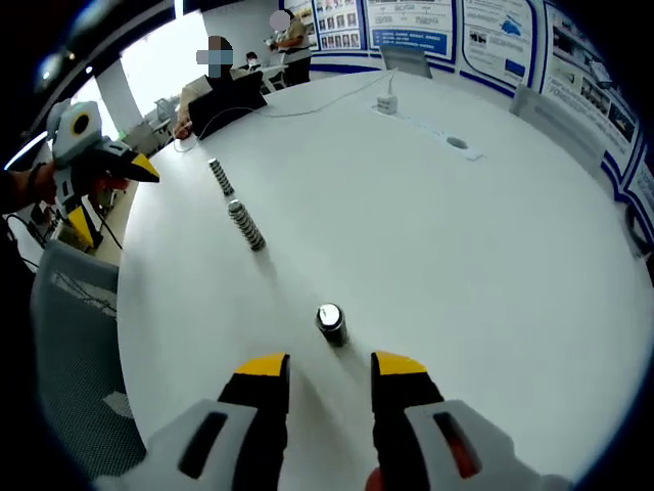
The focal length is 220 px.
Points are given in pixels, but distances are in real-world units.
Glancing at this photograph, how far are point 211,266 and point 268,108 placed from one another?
51.0cm

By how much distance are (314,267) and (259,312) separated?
0.062 meters

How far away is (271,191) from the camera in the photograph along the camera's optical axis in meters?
0.256

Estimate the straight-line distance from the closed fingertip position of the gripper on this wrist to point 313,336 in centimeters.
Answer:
3.4

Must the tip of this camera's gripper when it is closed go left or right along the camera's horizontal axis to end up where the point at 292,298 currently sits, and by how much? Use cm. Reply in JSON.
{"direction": "left", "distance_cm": 3.6}

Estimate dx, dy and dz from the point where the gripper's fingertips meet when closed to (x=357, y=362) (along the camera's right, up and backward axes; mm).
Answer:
(15, -17, -15)

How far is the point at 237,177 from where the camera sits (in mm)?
291

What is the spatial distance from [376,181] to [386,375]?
0.717ft

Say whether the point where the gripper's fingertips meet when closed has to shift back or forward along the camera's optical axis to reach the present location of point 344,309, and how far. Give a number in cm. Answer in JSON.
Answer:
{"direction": "forward", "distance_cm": 3.9}

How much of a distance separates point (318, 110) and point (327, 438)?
1.796ft

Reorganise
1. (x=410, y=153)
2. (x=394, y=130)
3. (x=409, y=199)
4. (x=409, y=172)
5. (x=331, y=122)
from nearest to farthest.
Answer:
(x=409, y=199) → (x=409, y=172) → (x=410, y=153) → (x=394, y=130) → (x=331, y=122)

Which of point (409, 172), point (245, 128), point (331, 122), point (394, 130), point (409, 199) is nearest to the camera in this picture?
point (409, 199)

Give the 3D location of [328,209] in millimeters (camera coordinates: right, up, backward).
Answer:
(-3, 47, -226)

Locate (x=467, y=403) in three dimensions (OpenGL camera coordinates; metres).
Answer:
(0.102, -0.112, -0.106)

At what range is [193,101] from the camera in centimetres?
34.9

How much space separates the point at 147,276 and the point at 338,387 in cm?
26.8

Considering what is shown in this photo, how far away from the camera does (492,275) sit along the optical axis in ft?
0.528

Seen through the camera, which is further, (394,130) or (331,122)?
(331,122)

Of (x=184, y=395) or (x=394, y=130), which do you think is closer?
(x=184, y=395)

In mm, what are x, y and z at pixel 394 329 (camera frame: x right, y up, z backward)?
(48, -58, -150)

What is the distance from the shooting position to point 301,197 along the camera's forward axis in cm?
24.2

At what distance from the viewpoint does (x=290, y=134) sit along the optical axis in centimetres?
35.1

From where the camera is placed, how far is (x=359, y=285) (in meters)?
0.174

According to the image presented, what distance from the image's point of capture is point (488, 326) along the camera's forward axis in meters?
0.136

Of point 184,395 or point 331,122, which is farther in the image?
point 331,122

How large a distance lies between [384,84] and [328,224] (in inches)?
26.17

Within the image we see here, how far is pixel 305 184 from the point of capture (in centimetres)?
25.6
